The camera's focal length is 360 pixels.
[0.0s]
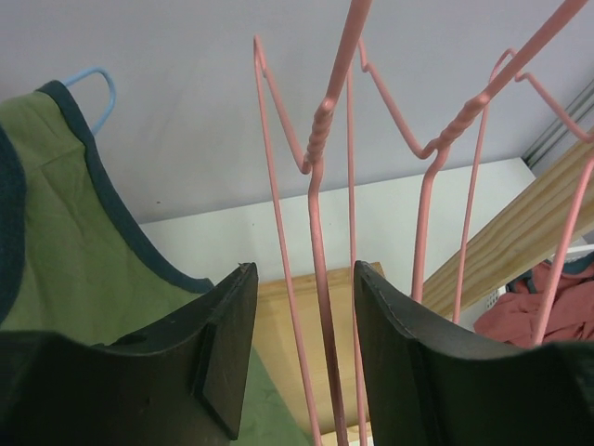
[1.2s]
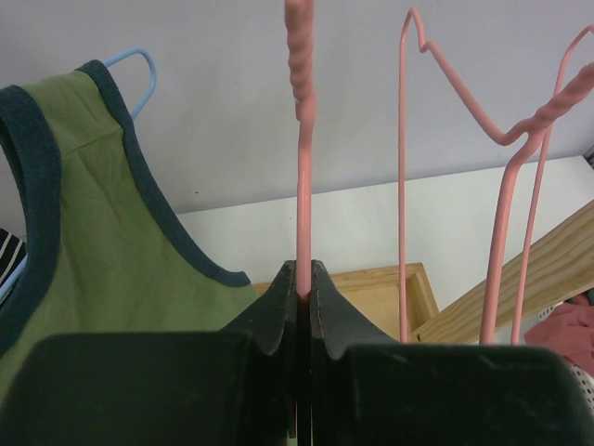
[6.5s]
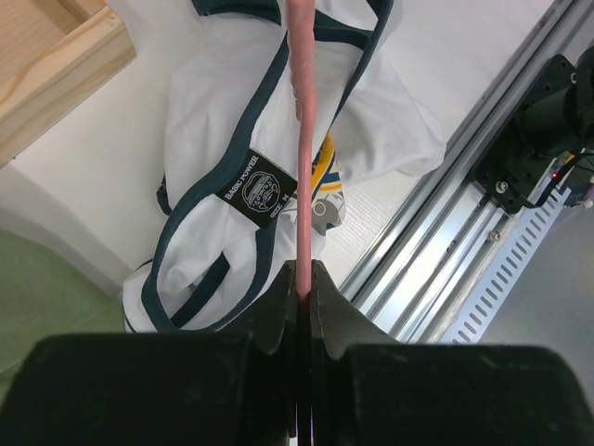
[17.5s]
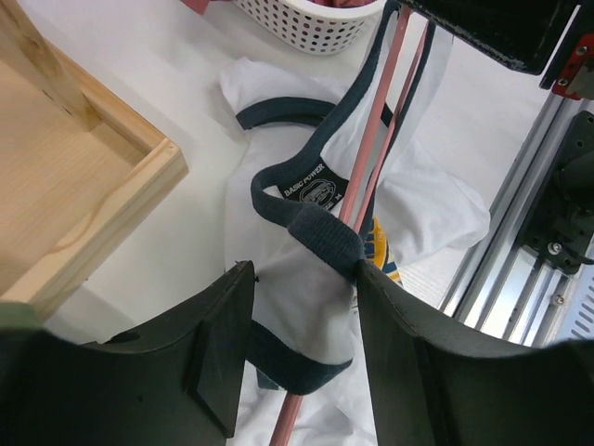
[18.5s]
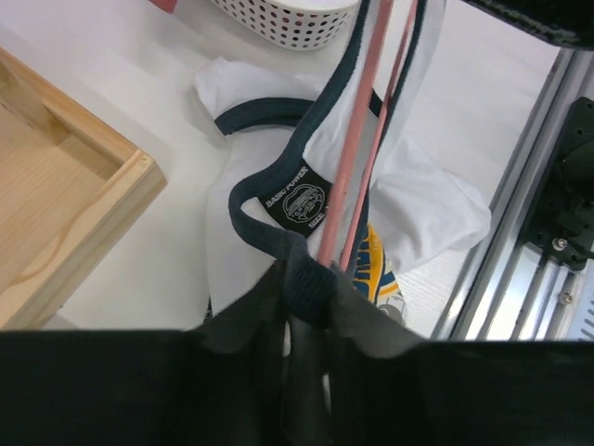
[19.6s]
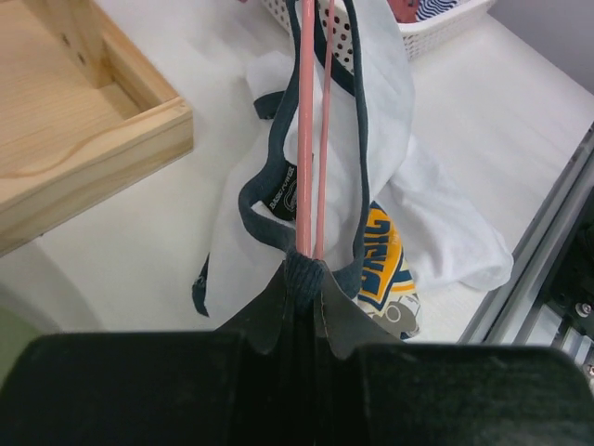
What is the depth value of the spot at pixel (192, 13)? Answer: 390 mm.
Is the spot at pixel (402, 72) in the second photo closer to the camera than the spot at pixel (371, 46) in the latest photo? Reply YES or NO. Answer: NO.
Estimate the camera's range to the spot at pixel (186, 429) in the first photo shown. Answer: 70 mm.
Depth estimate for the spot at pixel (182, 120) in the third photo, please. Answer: 263 mm.
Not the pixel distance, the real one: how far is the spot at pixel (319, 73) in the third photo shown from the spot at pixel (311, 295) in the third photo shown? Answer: 244 mm.
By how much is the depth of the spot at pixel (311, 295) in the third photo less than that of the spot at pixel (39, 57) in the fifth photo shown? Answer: 229 mm.
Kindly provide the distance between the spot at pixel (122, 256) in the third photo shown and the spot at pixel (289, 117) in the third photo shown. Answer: 181 mm.
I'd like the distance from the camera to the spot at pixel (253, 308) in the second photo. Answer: 95 mm.
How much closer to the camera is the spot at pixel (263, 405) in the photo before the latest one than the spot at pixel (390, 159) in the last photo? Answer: 209 mm.
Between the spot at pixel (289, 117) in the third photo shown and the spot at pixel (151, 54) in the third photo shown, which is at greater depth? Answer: The spot at pixel (151, 54) in the third photo shown.
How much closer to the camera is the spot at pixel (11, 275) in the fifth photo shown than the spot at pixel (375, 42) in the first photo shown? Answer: 200 mm.
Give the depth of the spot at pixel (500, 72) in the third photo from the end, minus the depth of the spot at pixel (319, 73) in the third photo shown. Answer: 138 mm.
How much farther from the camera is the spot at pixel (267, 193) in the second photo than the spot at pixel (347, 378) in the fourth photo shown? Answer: 387 mm.
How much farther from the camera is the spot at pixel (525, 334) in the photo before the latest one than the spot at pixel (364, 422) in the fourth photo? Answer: 59 mm.
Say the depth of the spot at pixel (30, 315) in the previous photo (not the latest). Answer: 255 mm.
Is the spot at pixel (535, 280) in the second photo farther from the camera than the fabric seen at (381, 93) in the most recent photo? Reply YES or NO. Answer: YES.
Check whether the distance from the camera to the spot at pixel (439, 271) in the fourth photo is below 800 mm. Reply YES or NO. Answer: YES.
